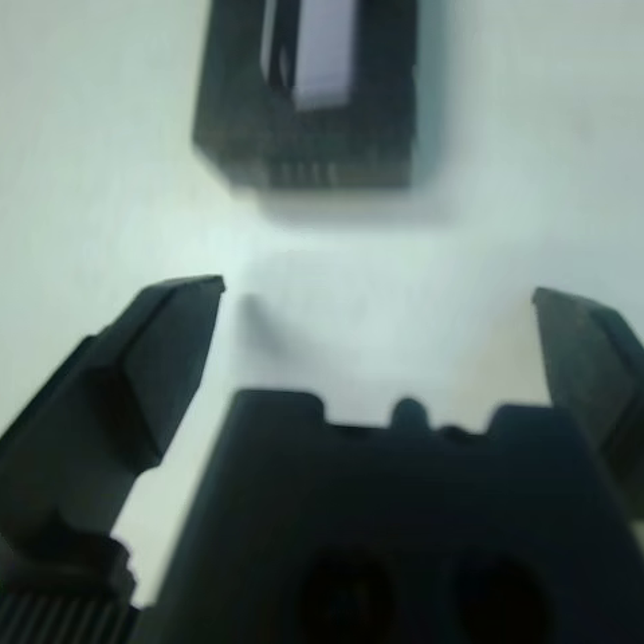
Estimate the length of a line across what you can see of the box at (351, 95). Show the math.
Physical size ≈ 7.3 cm
Opposite edges: (197, 95), (438, 95)
Size in pixels = 438 - 197 = 241 px
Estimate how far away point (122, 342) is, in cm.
7.7
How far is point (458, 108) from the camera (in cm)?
12.4
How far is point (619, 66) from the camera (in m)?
0.12
